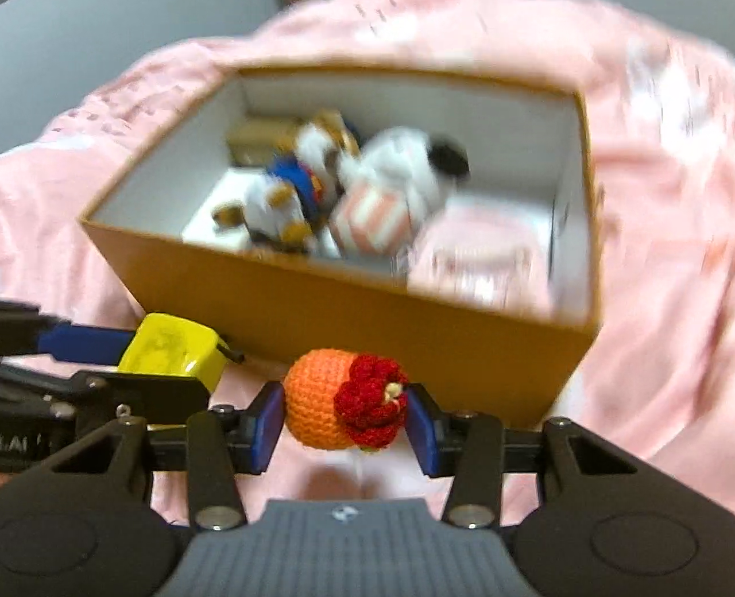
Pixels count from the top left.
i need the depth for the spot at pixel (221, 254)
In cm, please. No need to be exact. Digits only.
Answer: 20
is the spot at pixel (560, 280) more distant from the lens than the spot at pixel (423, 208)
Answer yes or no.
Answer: no
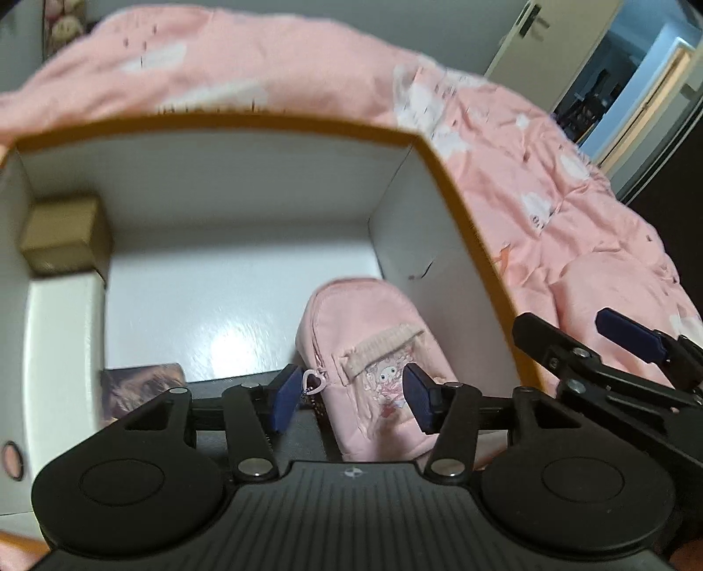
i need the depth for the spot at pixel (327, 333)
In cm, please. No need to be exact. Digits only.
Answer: 19
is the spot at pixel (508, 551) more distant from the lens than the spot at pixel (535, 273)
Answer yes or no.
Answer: no
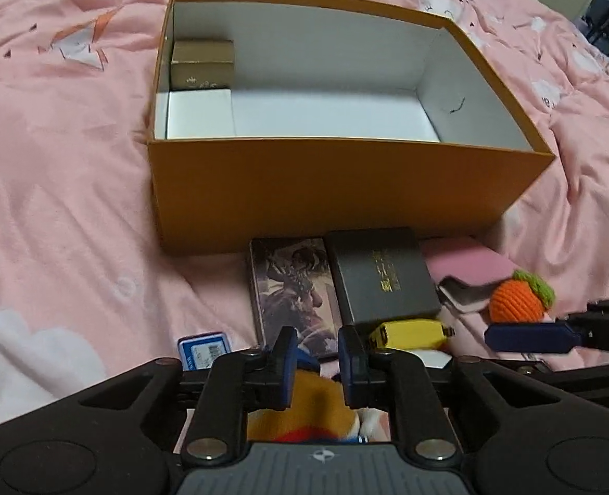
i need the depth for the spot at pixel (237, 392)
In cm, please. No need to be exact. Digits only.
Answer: 8
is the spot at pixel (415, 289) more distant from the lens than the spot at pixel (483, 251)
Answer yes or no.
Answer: no
